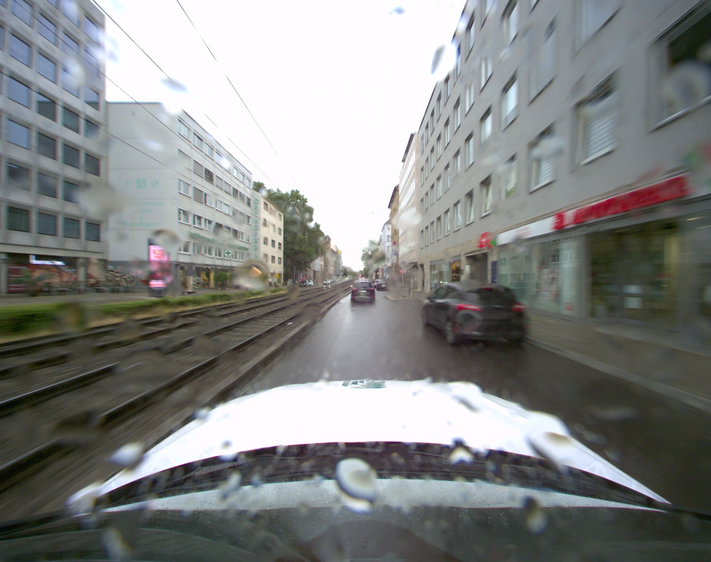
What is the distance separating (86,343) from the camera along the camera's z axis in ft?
22.5

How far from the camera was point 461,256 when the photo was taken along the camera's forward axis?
16864 millimetres

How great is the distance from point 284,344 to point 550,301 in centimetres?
875

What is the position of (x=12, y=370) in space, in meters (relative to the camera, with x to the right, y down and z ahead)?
(-5.77, 1.49, 4.42)

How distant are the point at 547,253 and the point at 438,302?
636 cm

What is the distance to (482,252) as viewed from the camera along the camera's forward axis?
13794 mm

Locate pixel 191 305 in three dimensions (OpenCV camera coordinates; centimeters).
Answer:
(-838, 126, 1319)

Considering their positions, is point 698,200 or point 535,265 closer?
point 698,200

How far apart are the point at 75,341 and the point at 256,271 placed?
4227 cm

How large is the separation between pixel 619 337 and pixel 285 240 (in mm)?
61889

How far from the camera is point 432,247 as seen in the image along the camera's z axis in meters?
23.8

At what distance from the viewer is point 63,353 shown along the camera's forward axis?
239 inches

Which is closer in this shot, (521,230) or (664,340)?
(664,340)

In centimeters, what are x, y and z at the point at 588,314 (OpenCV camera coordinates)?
(769, 116, 897)

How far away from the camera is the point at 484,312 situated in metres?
5.76

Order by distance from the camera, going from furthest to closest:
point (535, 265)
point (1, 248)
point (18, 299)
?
point (1, 248), point (18, 299), point (535, 265)

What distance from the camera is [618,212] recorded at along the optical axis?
6271 mm

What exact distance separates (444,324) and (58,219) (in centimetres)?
4108

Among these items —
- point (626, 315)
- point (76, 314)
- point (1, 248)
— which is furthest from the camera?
point (1, 248)

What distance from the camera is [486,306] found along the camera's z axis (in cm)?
519

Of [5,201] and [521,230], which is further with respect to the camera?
[5,201]

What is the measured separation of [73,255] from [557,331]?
36.9 m

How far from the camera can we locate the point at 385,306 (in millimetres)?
14777
